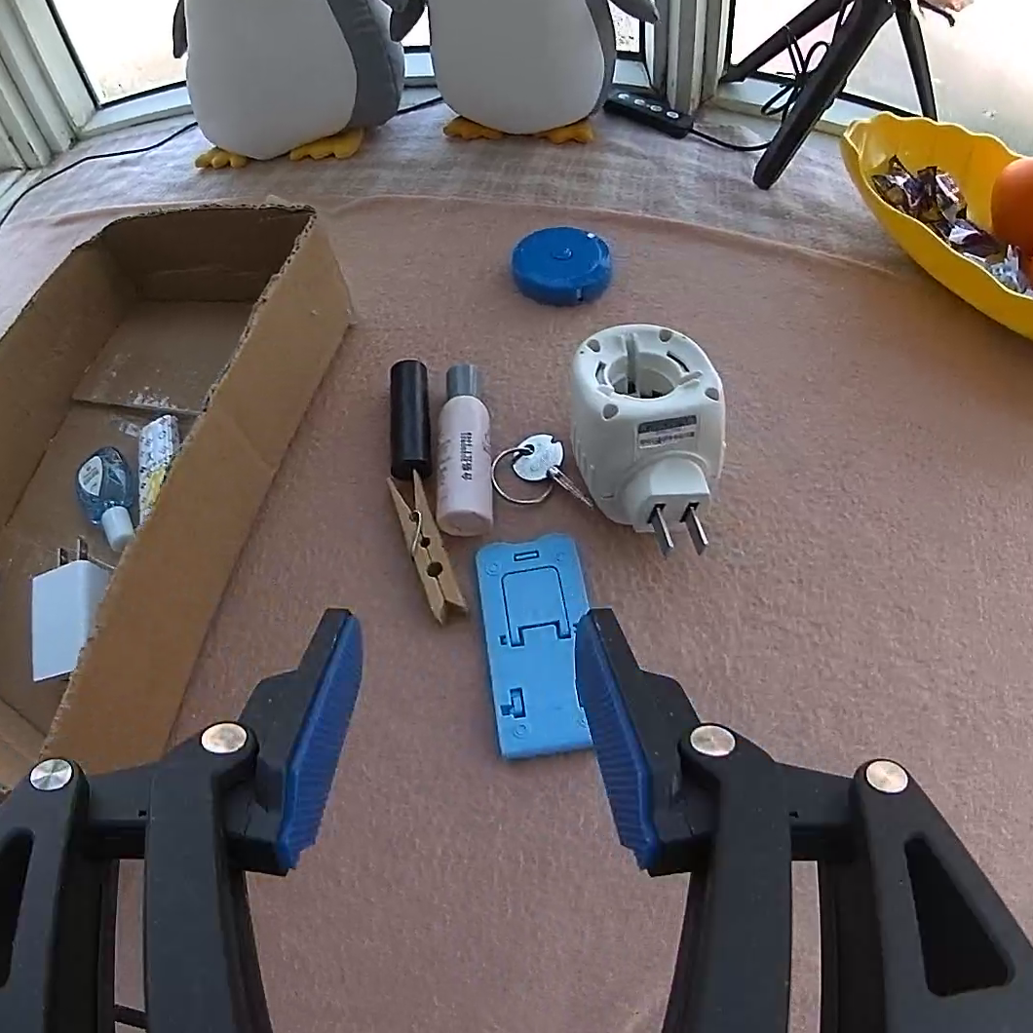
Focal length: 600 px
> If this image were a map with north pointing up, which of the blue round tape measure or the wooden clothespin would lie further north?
the blue round tape measure
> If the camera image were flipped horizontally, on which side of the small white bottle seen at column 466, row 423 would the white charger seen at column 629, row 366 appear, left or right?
left
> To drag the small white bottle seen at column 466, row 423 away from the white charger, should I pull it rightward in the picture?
no
